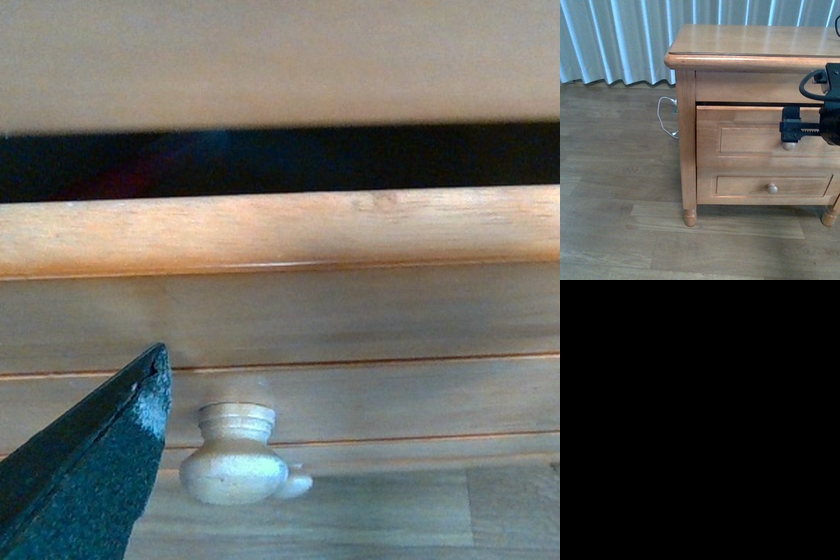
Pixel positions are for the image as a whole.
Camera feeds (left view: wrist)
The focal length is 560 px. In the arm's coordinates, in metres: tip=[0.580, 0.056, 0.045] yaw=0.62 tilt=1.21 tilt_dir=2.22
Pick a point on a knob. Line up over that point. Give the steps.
Knob: at (235, 455)
Spot straight below the gripper: (384, 356)
Offset right in the image ≈ -0.030 m
Offset up in the image ≈ -0.011 m
Image right, in the arm's axes = (cos(yaw), sin(yaw)) = (cos(0.62), sin(0.62)) = (0.814, 0.581)
Image up, in the arm's axes = (-sin(yaw), cos(yaw)) = (-0.581, 0.814)
Move = offset right × image right + offset up × image up = -0.030 × (0.814, 0.581) + (-0.011) × (-0.581, 0.814) = (-0.018, -0.026) m
Goal = tip + move = (0.580, 0.056) + (-0.018, -0.026) = (0.562, 0.030) m
Length of the move = √((-0.018)² + (-0.026)²) = 0.032 m
Lined up before moving (within 0.02 m)? 0.032 ≥ 0.02, so no
